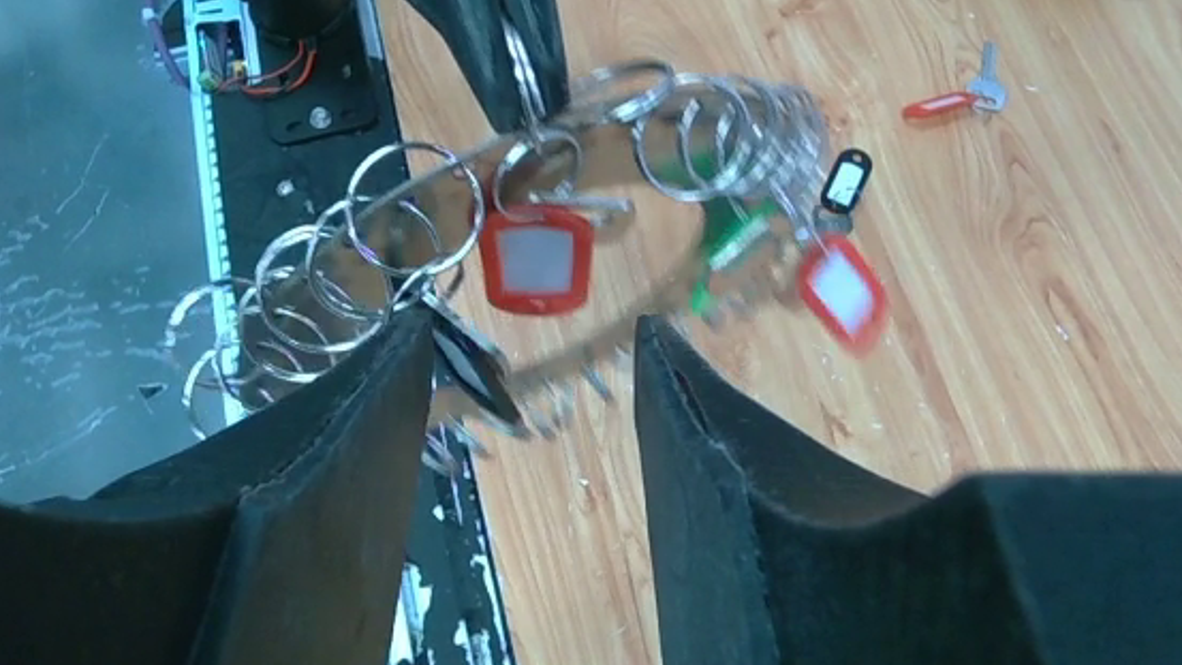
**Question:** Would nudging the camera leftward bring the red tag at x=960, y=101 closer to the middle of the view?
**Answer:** no

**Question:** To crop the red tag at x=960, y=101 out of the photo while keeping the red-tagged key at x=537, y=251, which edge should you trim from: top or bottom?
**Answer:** top

